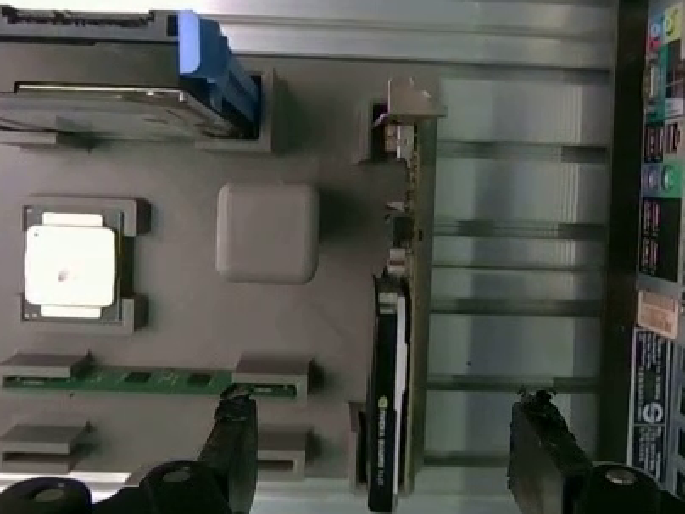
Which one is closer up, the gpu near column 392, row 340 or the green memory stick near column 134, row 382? the gpu
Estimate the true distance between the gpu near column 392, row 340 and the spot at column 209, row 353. 11.8 centimetres
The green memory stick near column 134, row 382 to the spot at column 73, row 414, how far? 4.5 centimetres
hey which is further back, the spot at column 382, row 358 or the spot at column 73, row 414 the spot at column 73, row 414
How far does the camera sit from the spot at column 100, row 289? 32.0 centimetres
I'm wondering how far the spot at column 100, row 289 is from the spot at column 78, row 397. 6.1 centimetres
